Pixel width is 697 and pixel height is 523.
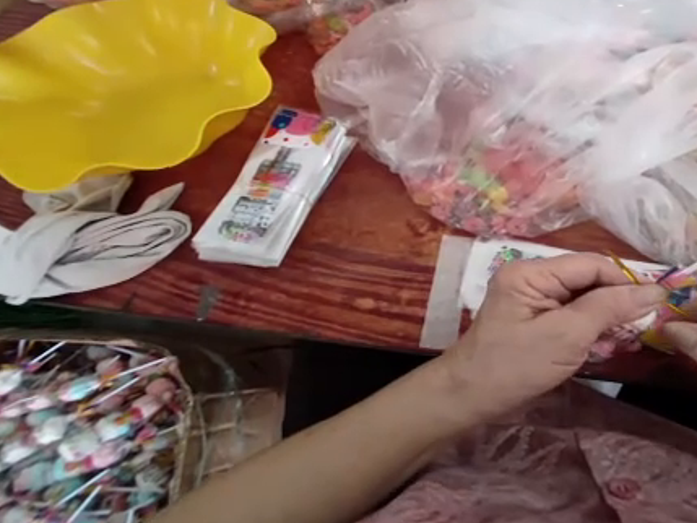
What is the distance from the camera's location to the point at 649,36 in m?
0.338

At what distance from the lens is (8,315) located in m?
0.931

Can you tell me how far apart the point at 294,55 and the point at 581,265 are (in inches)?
16.03

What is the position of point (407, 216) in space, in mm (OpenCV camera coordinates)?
(46, -46, 402)

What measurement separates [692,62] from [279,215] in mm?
337

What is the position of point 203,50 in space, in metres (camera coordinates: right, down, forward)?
(-0.138, -0.258, 0.467)

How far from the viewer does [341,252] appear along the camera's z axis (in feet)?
1.348

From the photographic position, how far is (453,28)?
0.284m

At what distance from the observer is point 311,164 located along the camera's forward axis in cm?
40.1

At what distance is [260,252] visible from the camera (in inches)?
15.26

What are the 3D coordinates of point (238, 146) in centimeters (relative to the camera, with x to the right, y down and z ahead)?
(-9.9, -13.7, 47.3)

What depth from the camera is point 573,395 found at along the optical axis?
0.365 metres

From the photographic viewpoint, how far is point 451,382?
0.265m

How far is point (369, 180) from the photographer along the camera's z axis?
423 mm
